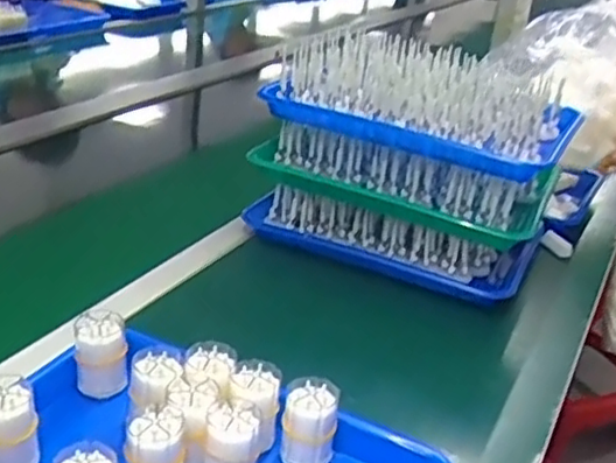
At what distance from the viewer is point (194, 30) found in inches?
98.30

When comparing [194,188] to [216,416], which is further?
[194,188]

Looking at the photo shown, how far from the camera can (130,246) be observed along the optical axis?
5.762 ft

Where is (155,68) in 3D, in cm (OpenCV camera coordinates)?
(-50.0, -53.6, 252.2)

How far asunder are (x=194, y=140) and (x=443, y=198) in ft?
6.443

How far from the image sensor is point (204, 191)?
1.630m

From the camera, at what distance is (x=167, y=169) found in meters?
1.633

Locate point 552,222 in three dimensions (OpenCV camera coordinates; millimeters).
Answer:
(324, -12, 1017)

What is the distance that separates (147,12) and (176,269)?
1501mm

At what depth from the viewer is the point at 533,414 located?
0.722 metres

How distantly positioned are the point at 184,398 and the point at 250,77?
2081mm

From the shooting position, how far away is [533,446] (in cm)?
70.5

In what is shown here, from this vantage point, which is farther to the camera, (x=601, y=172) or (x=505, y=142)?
(x=601, y=172)

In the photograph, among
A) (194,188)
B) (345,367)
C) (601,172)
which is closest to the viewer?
(345,367)

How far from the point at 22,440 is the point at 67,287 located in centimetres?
137.9

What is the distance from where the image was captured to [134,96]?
99.32 inches

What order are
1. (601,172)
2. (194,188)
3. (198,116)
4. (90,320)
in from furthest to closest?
1. (198,116)
2. (194,188)
3. (601,172)
4. (90,320)

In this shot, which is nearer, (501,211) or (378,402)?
(501,211)

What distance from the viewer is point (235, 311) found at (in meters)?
0.989

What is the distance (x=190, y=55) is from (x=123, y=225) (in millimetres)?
961

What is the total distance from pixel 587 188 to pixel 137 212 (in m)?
0.962

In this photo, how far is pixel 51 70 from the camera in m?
2.429

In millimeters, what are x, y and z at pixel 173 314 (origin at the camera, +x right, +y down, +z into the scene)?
(-178, 109, 1007)
